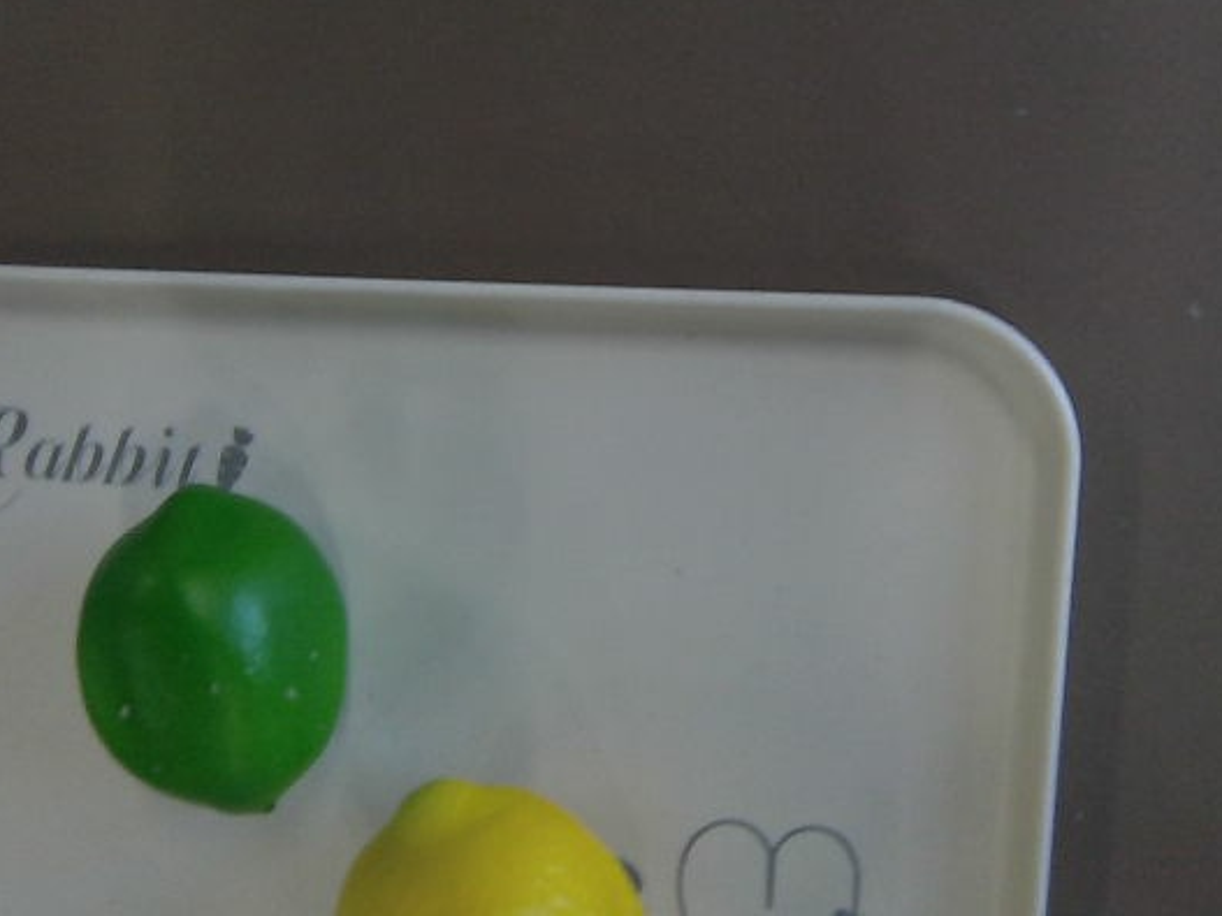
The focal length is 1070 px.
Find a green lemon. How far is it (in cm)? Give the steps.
Pixel: (212, 638)
Endpoints: (174, 794), (254, 498)
Size in pixels = √((254 − 174)² + (794 − 498)²) = 307 px
Physical size ≈ 6.3 cm
Depth = focal length × physical size / size in pixels = 1070 × 6.3 / 307 = 22.0 cm
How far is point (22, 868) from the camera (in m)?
0.28
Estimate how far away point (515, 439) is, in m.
0.25
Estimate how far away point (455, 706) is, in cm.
26.0
